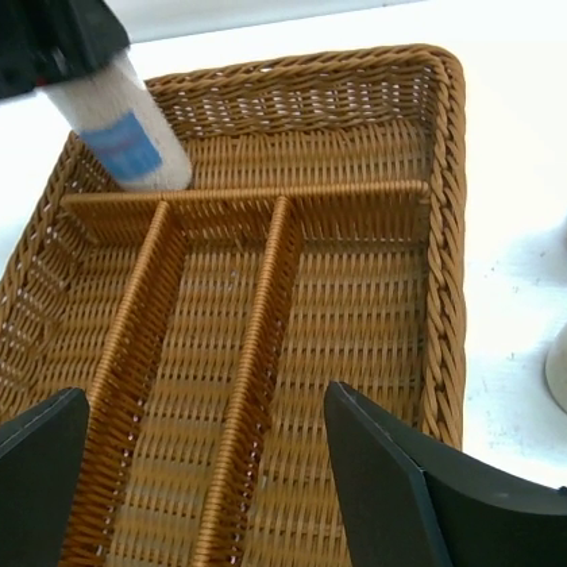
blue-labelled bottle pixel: (118, 124)
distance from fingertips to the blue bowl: not in this picture
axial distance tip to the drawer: can't see any drawer
